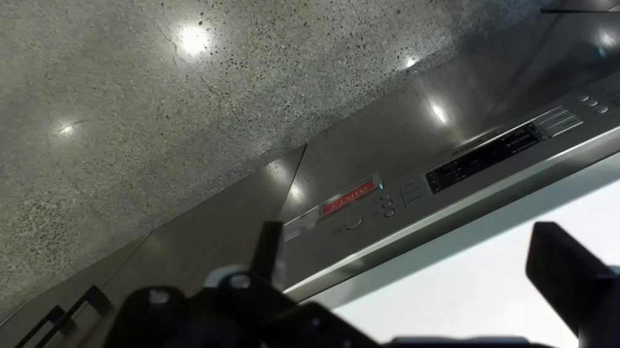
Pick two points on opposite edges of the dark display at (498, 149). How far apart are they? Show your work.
Actual size ~ 11.5 cm
Endpoints: (429, 184), (537, 131)
Apparent size = sqrt((537 - 429)**2 + (184 - 131)**2) = 120 px
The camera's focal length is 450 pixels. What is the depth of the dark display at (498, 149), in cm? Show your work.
Depth = focal length * actual size / apparent size = 450 * 11.5 / 120 = 43.1 cm
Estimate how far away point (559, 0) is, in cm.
100.7
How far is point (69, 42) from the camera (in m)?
1.207
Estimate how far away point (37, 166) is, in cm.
135.2
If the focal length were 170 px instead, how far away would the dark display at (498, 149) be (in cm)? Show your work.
Depth = focal length * actual size / apparent size = 170 * 11.5 / 120 = 16.3 cm
